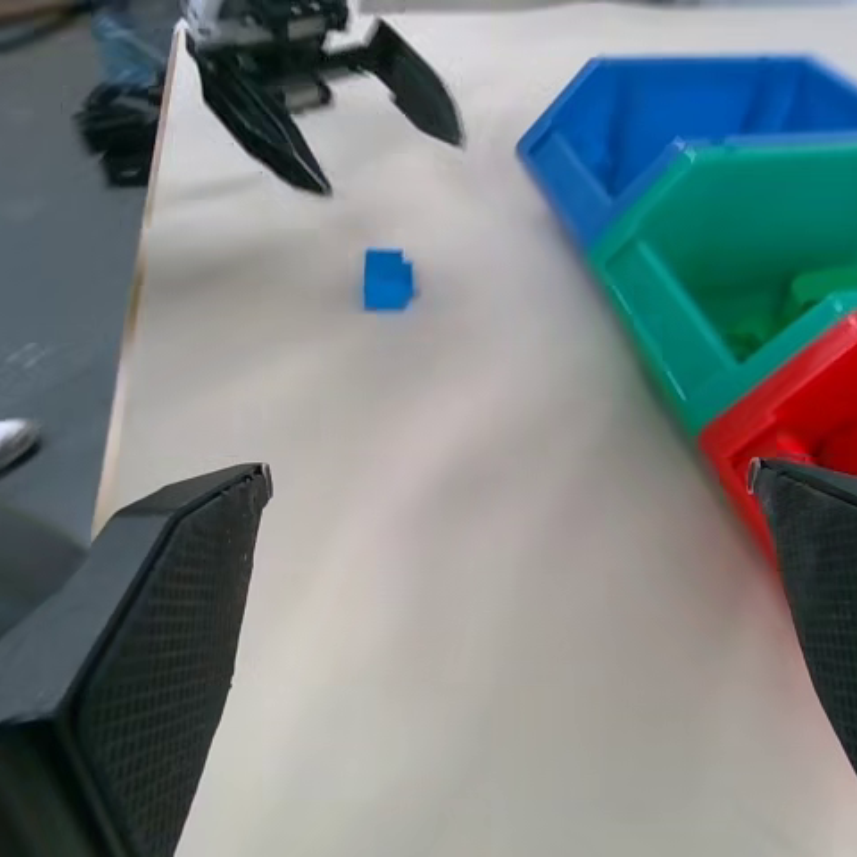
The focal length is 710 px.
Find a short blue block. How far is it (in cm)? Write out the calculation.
Location: (390, 290)
Edges: (389, 250), (389, 309)
Size in the image = 309 - 250 = 59 px
True size: about 2.9 cm
Depth = focal length * true size / size in the image = 710 * 2.9 / 59 = 34.9 cm
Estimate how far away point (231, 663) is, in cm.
8.6
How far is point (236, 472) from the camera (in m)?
0.092
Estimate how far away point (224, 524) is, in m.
0.084
